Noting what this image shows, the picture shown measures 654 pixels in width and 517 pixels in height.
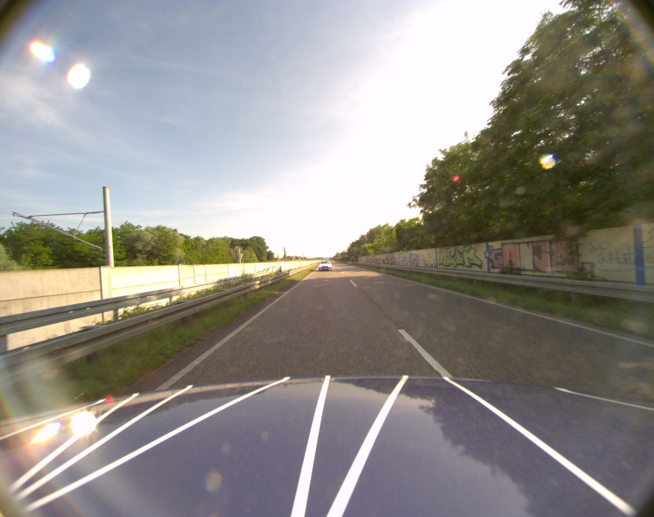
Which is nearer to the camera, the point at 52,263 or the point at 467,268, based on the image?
the point at 467,268

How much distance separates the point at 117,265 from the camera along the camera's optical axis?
5218cm

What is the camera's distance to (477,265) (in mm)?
13273

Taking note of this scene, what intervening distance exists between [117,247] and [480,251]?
70976mm

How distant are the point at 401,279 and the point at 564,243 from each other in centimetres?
982

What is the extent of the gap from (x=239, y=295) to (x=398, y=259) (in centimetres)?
2420

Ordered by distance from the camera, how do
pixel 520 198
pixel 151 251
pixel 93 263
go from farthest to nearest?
pixel 151 251 → pixel 93 263 → pixel 520 198

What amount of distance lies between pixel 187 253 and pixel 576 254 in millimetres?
77081

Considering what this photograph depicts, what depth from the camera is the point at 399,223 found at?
117 feet

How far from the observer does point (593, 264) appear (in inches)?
290

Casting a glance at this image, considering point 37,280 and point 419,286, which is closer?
point 37,280

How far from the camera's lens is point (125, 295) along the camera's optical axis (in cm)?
1112

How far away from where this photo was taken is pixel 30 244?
45.7m

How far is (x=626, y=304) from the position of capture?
4726 millimetres

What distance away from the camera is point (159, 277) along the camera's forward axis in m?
13.4

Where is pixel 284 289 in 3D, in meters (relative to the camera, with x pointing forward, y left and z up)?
(13.14, 2.49, -1.61)

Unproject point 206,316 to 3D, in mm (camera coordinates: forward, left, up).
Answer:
(6183, 3280, -1504)

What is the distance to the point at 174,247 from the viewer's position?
2372 inches

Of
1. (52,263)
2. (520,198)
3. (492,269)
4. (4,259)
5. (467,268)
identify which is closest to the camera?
(520,198)

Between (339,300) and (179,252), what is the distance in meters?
70.3

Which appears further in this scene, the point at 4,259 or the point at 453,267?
the point at 4,259

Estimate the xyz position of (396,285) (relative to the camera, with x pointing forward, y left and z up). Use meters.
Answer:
(14.37, -4.26, -1.53)

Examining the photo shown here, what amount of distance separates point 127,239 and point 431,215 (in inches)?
2753
